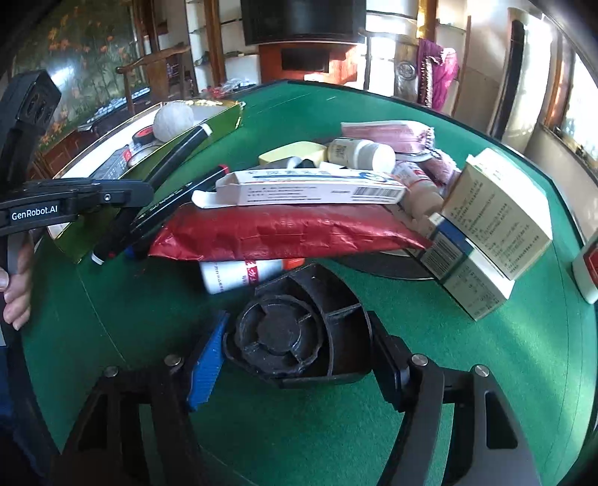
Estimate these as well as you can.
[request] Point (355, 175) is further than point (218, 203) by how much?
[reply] 2.1cm
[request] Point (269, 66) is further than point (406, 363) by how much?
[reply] 177.8cm
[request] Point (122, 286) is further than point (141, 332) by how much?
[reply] 2.2cm
